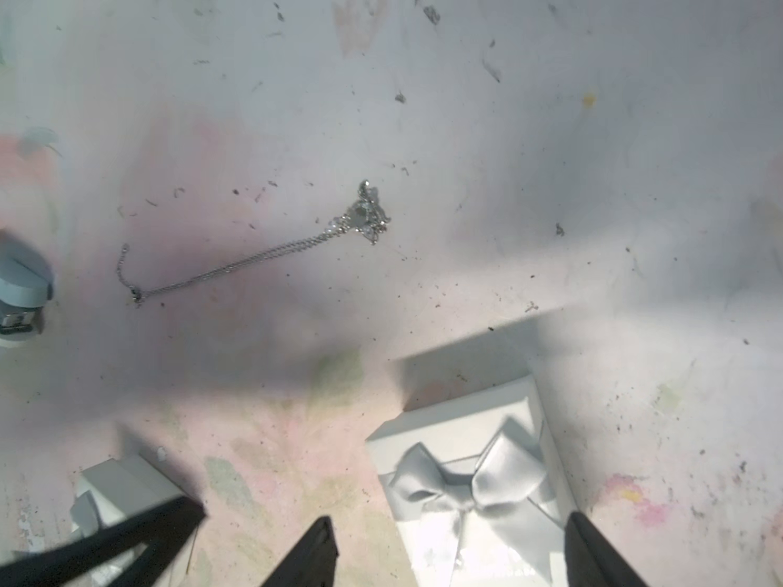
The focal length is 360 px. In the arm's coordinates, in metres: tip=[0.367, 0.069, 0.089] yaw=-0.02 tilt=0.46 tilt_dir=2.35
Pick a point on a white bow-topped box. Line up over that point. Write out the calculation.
White bow-topped box: at (466, 458)
Spot straight below the gripper: (478, 459)
Offset right in the image ≈ -0.005 m
Offset up in the image ≈ -0.002 m
Image right, in the arm's axes = (cos(yaw), sin(yaw)) = (cos(-0.02), sin(-0.02)) = (1.000, -0.020)
Image up, in the arm's axes = (-sin(yaw), cos(yaw)) = (0.020, 1.000)
Move = offset right × image right + offset up × image up = -0.005 × (1.000, -0.020) + (-0.002) × (0.020, 1.000) = (-0.005, -0.002) m
Goal = tip + move = (0.367, 0.069) + (-0.005, -0.002) = (0.362, 0.067) m
Distance to move = √((-0.005)² + (-0.002)²) = 0.005 m
Lined up before the move (within 0.02 m)? 0.005 < 0.02, so yes
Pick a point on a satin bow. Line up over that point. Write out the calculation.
Satin bow: at (491, 494)
Spot straight below the gripper: (478, 459)
Offset right in the image ≈ 0.005 m
Offset up in the image ≈ -0.011 m
Image right, in the arm's axes = (cos(yaw), sin(yaw)) = (cos(-0.02), sin(-0.02)) = (1.000, -0.020)
Image up, in the arm's axes = (-sin(yaw), cos(yaw)) = (0.020, 1.000)
Move = offset right × image right + offset up × image up = 0.005 × (1.000, -0.020) + (-0.011) × (0.020, 1.000) = (0.005, -0.011) m
Goal = tip + move = (0.367, 0.069) + (0.005, -0.011) = (0.372, 0.058) m
Distance to move = √(0.005² + (-0.011)²) = 0.012 m
Lined up before the move (within 0.02 m)? 0.012 < 0.02, so yes
